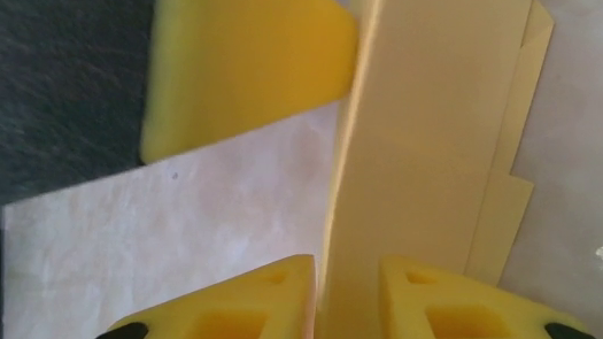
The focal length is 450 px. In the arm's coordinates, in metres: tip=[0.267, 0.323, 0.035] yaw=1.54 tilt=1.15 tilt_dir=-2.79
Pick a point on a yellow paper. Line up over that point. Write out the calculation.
Yellow paper: at (446, 2)
Where the gripper would land: (380, 283)
Gap right in the image ~ 0.028 m
Gap up in the image ~ 0.065 m
Image right, in the arm's axes = (cos(yaw), sin(yaw)) = (cos(1.54), sin(1.54)) = (0.031, 1.000)
Image up, in the arm's axes = (-sin(yaw), cos(yaw)) = (-1.000, 0.031)
Move = gap right * image right + gap up * image up = 0.028 * (0.031, 1.000) + 0.065 * (-1.000, 0.031) = (-0.064, 0.030) m
New position = tip + move = (0.267, 0.323) + (-0.064, 0.030) = (0.203, 0.353) m
Distance to move = sqrt((-0.064)**2 + 0.030**2) = 0.071 m
Lined up already (within 0.02 m)? 0.071 >= 0.02, so no
